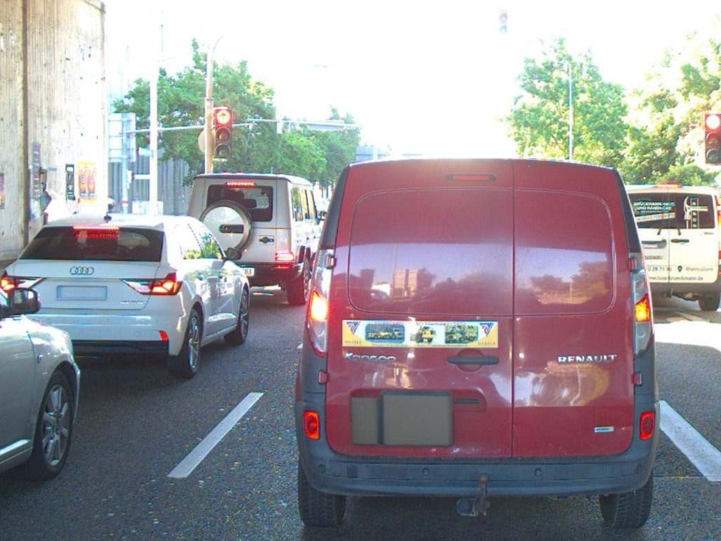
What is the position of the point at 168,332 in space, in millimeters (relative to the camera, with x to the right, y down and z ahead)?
(-1646, 510, 9981)

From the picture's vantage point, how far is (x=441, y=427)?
198 inches

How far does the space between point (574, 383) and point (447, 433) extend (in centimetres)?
61

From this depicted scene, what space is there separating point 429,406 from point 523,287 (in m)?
0.66

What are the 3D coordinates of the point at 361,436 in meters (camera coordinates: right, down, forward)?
(0.01, 0.71, 5.14)

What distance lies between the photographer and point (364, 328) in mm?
5127

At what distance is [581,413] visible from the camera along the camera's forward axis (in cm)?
504

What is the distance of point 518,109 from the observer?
73.2 meters

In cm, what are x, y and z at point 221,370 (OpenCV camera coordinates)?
(-132, 91, 1099)

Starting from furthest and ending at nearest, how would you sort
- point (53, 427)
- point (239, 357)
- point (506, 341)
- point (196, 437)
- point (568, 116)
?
1. point (568, 116)
2. point (239, 357)
3. point (196, 437)
4. point (53, 427)
5. point (506, 341)

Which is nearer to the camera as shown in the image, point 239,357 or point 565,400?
point 565,400

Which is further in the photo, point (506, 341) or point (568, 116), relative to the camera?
point (568, 116)

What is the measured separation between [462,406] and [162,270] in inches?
217

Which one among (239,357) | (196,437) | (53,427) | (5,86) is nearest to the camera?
(53,427)

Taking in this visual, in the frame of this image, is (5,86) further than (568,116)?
No

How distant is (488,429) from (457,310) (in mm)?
526

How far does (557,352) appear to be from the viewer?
5032mm

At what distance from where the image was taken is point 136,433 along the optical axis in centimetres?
800

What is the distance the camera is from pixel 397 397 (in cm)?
511

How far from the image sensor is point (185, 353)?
10200 millimetres

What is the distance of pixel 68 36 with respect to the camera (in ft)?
61.3

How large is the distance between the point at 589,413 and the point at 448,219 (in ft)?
3.44

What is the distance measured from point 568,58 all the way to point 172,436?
65.7 metres
